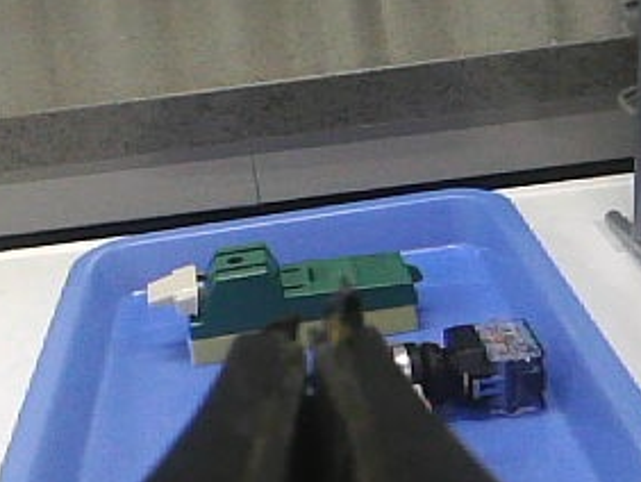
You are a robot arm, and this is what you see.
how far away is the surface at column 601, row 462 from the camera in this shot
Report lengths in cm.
44.8

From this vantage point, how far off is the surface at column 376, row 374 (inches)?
3.9

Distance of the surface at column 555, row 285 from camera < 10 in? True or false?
false

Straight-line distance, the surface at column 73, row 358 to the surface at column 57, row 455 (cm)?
7.4

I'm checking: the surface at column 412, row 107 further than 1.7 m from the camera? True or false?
false

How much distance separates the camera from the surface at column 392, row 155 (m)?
0.735

